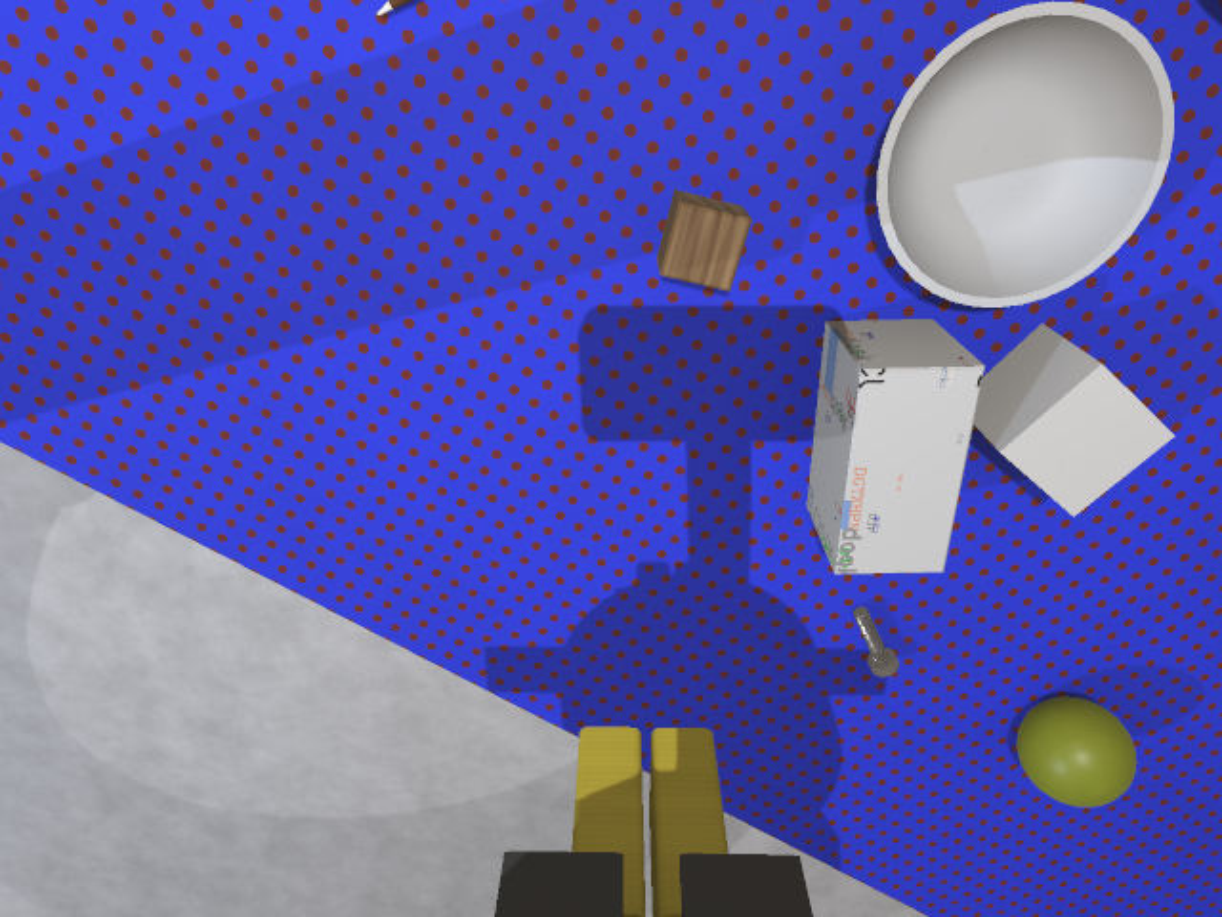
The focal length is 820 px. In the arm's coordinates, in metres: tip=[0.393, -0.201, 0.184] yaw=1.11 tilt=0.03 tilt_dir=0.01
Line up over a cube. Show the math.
Cube: at (703, 241)
Going straight down, the gripper lands at: (626, 375)
Offset right in the image ≈ 0.022 m
Offset up in the image ≈ 0.051 m
Image right, in the arm's axes = (cos(yaw), sin(yaw)) = (cos(1.11), sin(1.11)) = (0.445, 0.896)
Image up, in the arm's axes = (-sin(yaw), cos(yaw)) = (-0.896, 0.445)
Move = offset right × image right + offset up × image up = 0.022 × (0.445, 0.896) + 0.051 × (-0.896, 0.445) = (-0.036, 0.042) m
Goal = tip + move = (0.393, -0.201) + (-0.036, 0.042) = (0.357, -0.159) m
Distance to move = √((-0.036)² + 0.042²) = 0.055 m
Lined up to begin with (within 0.02 m)? 0.055 ≥ 0.02, so no
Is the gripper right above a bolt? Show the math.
Bolt: at (879, 654)
Going straight down, the gripper lands at: (626, 375)
Offset right in the image ≈ 0.103 m
Offset up in the image ≈ -0.117 m
Image right, in the arm's axes = (cos(yaw), sin(yaw)) = (cos(1.11), sin(1.11)) = (0.445, 0.896)
Image up, in the arm's axes = (-sin(yaw), cos(yaw)) = (-0.896, 0.445)
Move = offset right × image right + offset up × image up = 0.103 × (0.445, 0.896) + (-0.117) × (-0.896, 0.445) = (0.151, 0.040) m
Goal = tip + move = (0.393, -0.201) + (0.151, 0.040) = (0.544, -0.161) m
Distance to move = √(0.151² + 0.040²) = 0.156 m
Lined up (within 0.02 m)? 0.156 ≥ 0.02, so no
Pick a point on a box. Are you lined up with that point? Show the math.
Box: at (890, 444)
Going straight down, the gripper lands at: (626, 375)
Offset right in the image ≈ 0.078 m
Offset up in the image ≈ -0.005 m
Image right, in the arm's axes = (cos(yaw), sin(yaw)) = (cos(1.11), sin(1.11)) = (0.445, 0.896)
Image up, in the arm's axes = (-sin(yaw), cos(yaw)) = (-0.896, 0.445)
Move = offset right × image right + offset up × image up = 0.078 × (0.445, 0.896) + (-0.005) × (-0.896, 0.445) = (0.039, 0.068) m
Goal = tip + move = (0.393, -0.201) + (0.039, 0.068) = (0.432, -0.133) m
Distance to move = √(0.039² + 0.068²) = 0.078 m
Lined up (within 0.02 m)? 0.078 ≥ 0.02, so no
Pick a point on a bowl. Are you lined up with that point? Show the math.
Bowl: at (1026, 153)
Going straight down, the gripper lands at: (626, 375)
Offset right in the image ≈ 0.119 m
Offset up in the image ≈ 0.073 m
Image right, in the arm's axes = (cos(yaw), sin(yaw)) = (cos(1.11), sin(1.11)) = (0.445, 0.896)
Image up, in the arm's axes = (-sin(yaw), cos(yaw)) = (-0.896, 0.445)
Move = offset right × image right + offset up × image up = 0.119 × (0.445, 0.896) + 0.073 × (-0.896, 0.445) = (-0.012, 0.139) m
Goal = tip + move = (0.393, -0.201) + (-0.012, 0.139) = (0.381, -0.062) m
Distance to move = √((-0.012)² + 0.139²) = 0.140 m
Lined up (within 0.02 m)? 0.140 ≥ 0.02, so no
